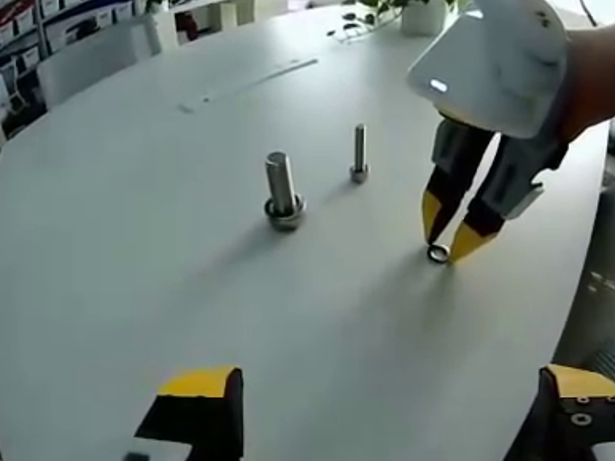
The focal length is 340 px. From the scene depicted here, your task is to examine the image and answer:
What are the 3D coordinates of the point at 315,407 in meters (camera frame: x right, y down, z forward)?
(0.000, 0.108, 0.186)

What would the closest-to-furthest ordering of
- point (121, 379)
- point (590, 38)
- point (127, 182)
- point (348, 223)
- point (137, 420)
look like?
point (590, 38) → point (137, 420) → point (121, 379) → point (348, 223) → point (127, 182)

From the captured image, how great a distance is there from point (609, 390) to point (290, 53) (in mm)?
791

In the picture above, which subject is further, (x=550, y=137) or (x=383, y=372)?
(x=383, y=372)

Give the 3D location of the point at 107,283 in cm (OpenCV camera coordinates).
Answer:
(-19.0, 4.8, 27.2)

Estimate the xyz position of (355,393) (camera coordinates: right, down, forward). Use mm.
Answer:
(26, 101, 190)

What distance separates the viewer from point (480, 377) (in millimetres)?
183

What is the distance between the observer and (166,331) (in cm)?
23.4

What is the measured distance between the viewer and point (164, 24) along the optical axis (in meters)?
1.88

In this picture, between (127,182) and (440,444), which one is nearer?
(440,444)

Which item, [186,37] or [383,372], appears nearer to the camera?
[383,372]

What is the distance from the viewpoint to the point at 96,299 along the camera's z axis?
26.0 cm

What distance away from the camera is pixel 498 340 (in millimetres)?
198

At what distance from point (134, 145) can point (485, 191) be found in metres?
0.47

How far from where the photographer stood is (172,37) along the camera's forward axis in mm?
1899

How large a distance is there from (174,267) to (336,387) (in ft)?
0.56

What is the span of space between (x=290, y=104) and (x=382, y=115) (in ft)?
0.47

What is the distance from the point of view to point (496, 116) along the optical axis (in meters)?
0.13

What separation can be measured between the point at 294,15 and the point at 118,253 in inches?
47.52

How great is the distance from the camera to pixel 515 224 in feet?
0.90

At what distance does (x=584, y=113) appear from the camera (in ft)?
0.46

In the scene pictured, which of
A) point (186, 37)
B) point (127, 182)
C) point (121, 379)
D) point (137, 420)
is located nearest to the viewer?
point (137, 420)

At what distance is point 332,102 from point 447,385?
0.42 m
